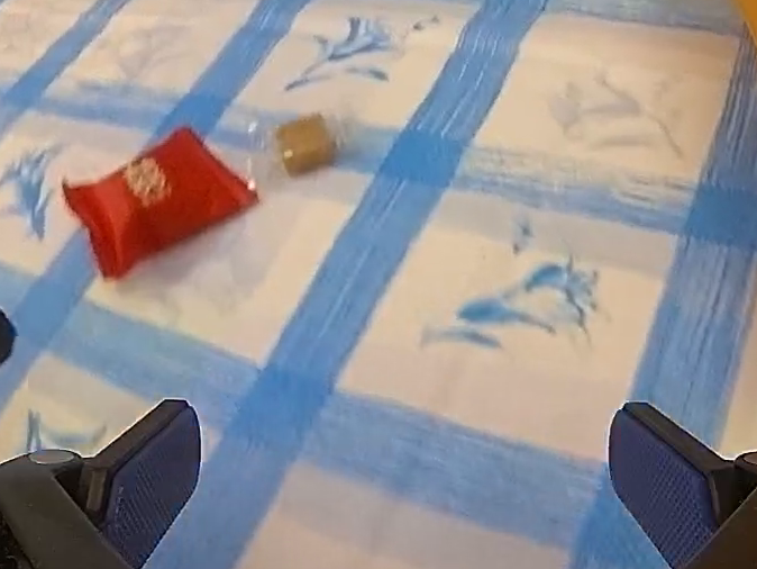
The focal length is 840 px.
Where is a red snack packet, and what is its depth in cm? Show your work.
Pixel: (178, 190)
Edge pixels: (87, 232), (224, 163)
Apparent size = √((224 − 87)² + (232 − 163)²) = 153 px
Physical size ≈ 6.0 cm
Depth = focal length × physical size ÷ apparent size = 840 × 6.0 ÷ 153 = 32.9 cm
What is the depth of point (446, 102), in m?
0.338
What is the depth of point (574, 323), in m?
0.258
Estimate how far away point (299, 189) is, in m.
0.324
